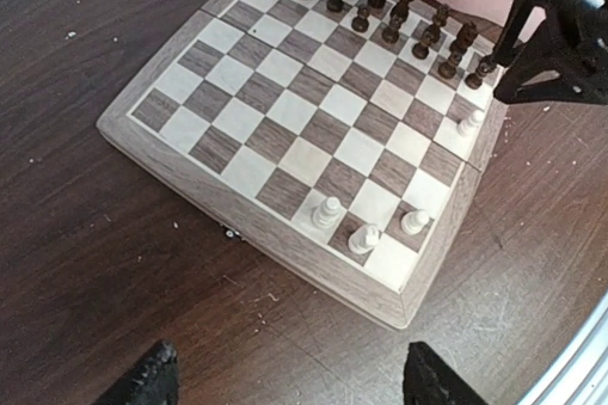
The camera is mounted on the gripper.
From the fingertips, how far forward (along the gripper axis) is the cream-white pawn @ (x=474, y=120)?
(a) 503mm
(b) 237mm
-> (b) 237mm
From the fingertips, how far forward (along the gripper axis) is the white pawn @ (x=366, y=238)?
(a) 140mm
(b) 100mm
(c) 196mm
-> (a) 140mm
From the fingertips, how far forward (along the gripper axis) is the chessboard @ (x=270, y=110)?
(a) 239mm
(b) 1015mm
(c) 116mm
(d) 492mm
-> (a) 239mm
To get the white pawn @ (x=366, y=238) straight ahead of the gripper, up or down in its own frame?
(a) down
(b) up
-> (a) down
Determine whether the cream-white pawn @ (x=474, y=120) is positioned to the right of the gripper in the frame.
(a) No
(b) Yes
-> (b) Yes
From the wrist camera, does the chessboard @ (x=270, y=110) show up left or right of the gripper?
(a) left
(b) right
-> (a) left
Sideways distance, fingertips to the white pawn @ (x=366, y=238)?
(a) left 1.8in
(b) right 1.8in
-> (b) right 1.8in
